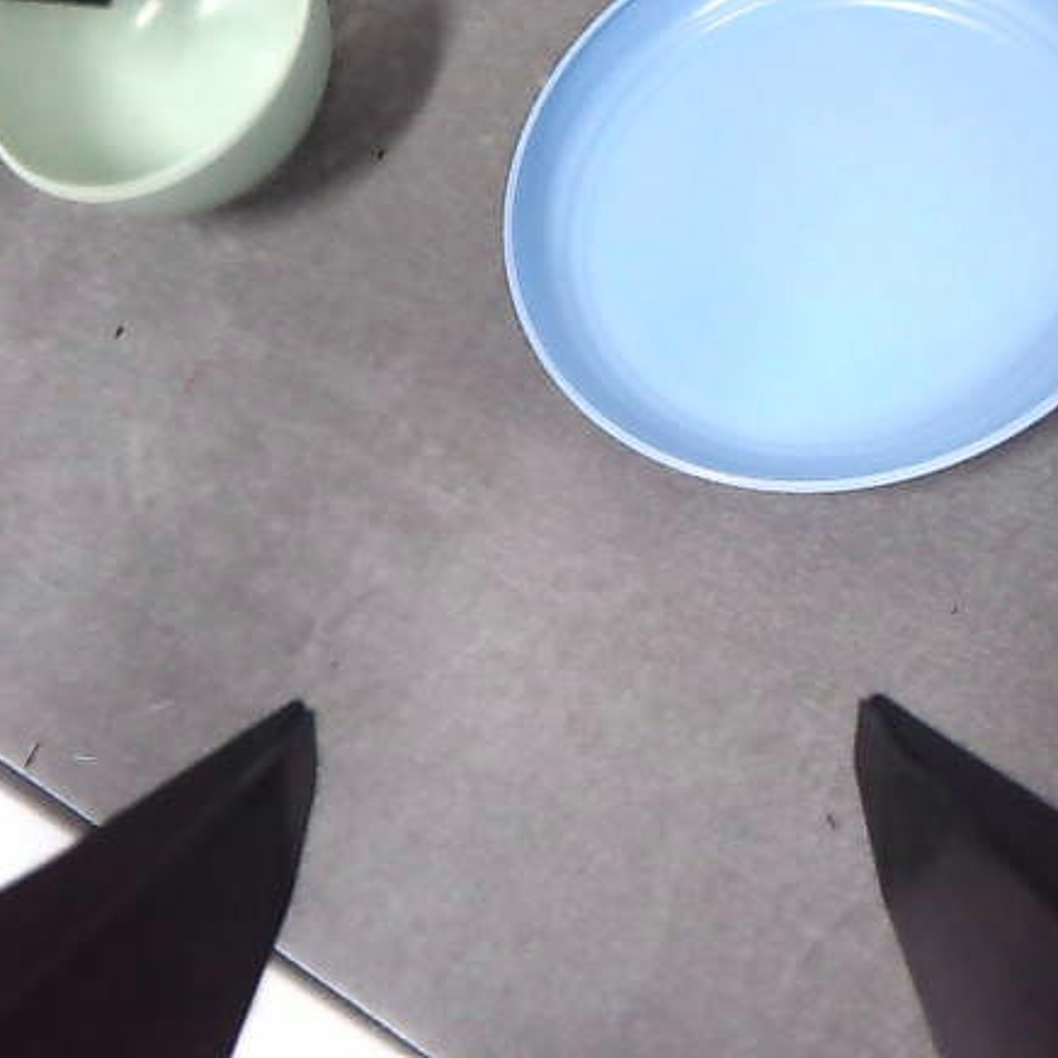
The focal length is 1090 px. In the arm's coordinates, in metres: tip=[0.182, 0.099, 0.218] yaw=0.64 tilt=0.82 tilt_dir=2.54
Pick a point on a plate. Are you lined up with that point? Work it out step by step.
Plate: at (850, 183)
Spot straight below the gripper: (821, 852)
Error right in the picture ~ 0.026 m
Error up in the picture ~ 0.204 m
Picture right, in the arm's axes = (cos(yaw), sin(yaw)) = (cos(0.64), sin(0.64)) = (0.802, 0.597)
Picture up, in the arm's axes = (-sin(yaw), cos(yaw)) = (-0.597, 0.802)
Move = error right * picture right + error up * picture up = 0.026 * (0.802, 0.597) + 0.204 * (-0.597, 0.802) = (-0.101, 0.179) m
Goal = tip + move = (0.182, 0.099) + (-0.101, 0.179) = (0.081, 0.278) m
Distance to move = sqrt((-0.101)**2 + 0.179**2) = 0.206 m
Lined up (within 0.02 m)? 0.206 >= 0.02, so no
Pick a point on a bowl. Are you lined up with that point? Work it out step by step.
Bowl: at (154, 52)
Spot straight below the gripper: (821, 852)
Error right in the picture ~ -0.238 m
Error up in the picture ~ 0.305 m
Picture right, in the arm's axes = (cos(yaw), sin(yaw)) = (cos(0.64), sin(0.64)) = (0.802, 0.597)
Picture up, in the arm's axes = (-sin(yaw), cos(yaw)) = (-0.597, 0.802)
Move = error right * picture right + error up * picture up = -0.238 * (0.802, 0.597) + 0.305 * (-0.597, 0.802) = (-0.373, 0.103) m
Goal = tip + move = (0.182, 0.099) + (-0.373, 0.103) = (-0.191, 0.202) m
Distance to move = sqrt((-0.373)**2 + 0.103**2) = 0.387 m
Lined up (within 0.02 m)? 0.387 >= 0.02, so no
